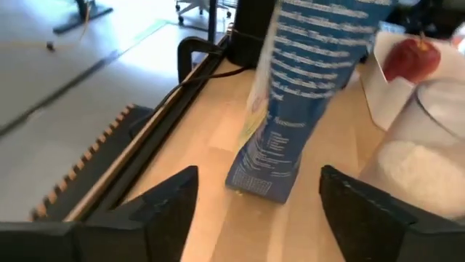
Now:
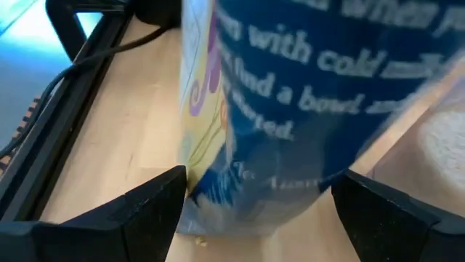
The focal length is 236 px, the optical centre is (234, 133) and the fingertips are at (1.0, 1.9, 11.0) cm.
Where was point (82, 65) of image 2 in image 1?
[191, 82]
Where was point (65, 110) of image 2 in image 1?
[176, 107]
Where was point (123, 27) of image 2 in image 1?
[218, 63]
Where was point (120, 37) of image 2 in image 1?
[215, 69]
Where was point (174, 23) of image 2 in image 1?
[250, 66]
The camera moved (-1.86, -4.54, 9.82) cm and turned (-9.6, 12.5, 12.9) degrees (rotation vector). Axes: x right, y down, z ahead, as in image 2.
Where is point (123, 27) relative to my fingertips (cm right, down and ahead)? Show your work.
In image 1: (218, 63)
Lens distortion: small
Without the rotation = (218, 63) rotated by (9.6, -12.5, -12.9) degrees = (140, 25)
Disparity in x = 140 − 123 = 17 px
Pixels from centre = 140 − 234 = -94 px
Depth = (focal length × move right − pixels from centre × move ahead) ÷ disparity = (236 × (-1.86) − (-94) × 9.82) ÷ 17 = (-438.96 − (-923.08)) ÷ 17 = 484.12 ÷ 17 = 28.5 cm
Right of the camera ≈ -13.5 cm
Down from the camera ≈ -13.0 cm
Offset = (right, down, depth) − fingertips = (-13.5, -13.0, 28.5) − (1.0, 1.9, 11.0) = (-14.5, -14.9, 17.5) cm
If I closed now, would that point be between the fingertips? no
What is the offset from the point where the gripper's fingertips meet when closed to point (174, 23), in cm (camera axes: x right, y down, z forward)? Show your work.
In image 1: (250, 66)
Lens distortion: small
Without the rotation = (250, 66) rotated by (9.6, -12.5, -12.9) degrees = (176, 23)
Disparity in x = 176 − 174 = 2 px, too small to triangulate
Depth by eye ≈ 30.1 cm
Right of the camera ≈ -7.8 cm
Down from the camera ≈ -14.1 cm
Offset = (right, down, depth) − fingertips = (-7.8, -14.1, 30.1) − (1.0, 1.9, 11.0) = (-8.8, -16.0, 19.1) cm
If I closed now, would that point be between the fingertips? no
